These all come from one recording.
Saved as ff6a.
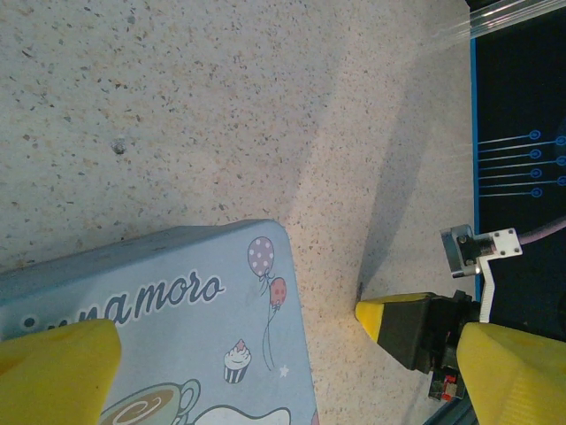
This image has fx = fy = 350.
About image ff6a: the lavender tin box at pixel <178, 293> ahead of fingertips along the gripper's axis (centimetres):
2.7
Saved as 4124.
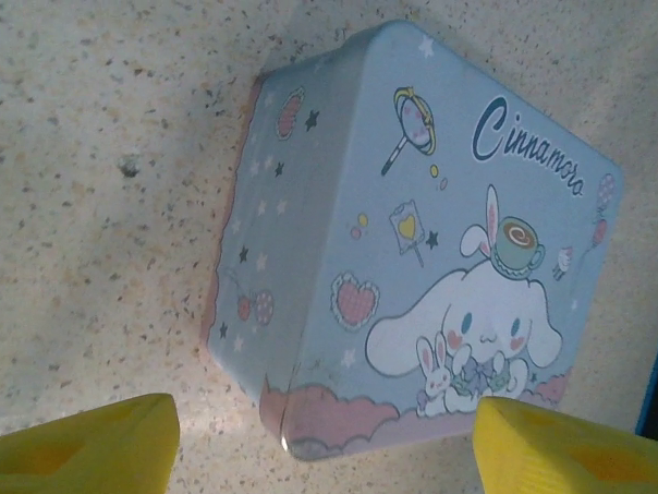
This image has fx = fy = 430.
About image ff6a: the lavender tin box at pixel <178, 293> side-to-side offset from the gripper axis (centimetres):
left by 3.9
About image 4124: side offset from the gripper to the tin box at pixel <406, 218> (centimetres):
right by 2.4
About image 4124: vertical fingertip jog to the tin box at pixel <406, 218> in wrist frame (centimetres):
up by 2.6
